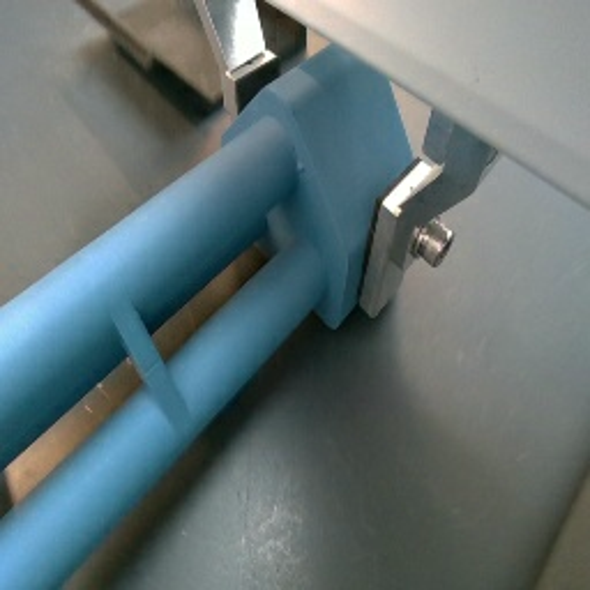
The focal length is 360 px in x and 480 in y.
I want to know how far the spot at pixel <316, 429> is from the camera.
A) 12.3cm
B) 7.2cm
A) 12.3cm
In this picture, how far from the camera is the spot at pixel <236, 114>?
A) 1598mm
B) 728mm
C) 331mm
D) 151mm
D) 151mm
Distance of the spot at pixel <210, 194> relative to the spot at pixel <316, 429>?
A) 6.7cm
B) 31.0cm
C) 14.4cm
A) 6.7cm
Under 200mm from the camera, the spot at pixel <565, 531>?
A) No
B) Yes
B) Yes
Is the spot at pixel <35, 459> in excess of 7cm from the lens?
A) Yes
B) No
A) Yes
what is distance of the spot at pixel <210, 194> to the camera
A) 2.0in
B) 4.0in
B) 4.0in
